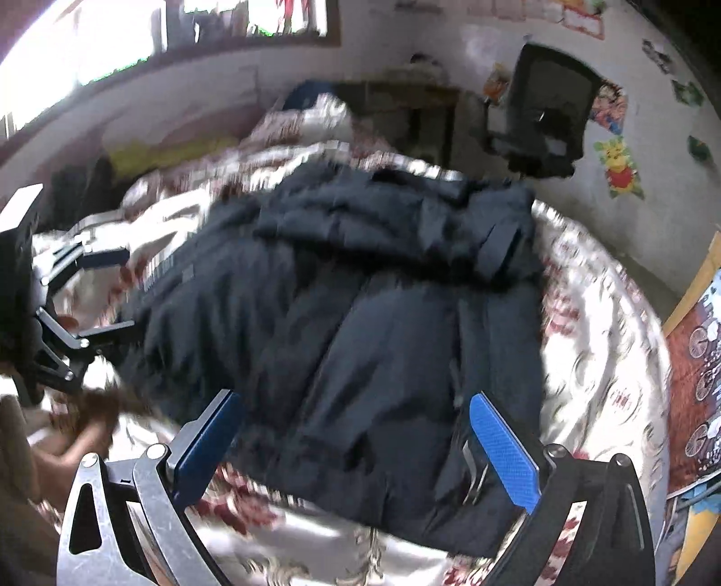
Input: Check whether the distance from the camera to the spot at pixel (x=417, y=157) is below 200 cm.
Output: yes
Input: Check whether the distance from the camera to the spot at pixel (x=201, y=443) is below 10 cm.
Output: yes
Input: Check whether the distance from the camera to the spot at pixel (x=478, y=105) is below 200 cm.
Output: yes
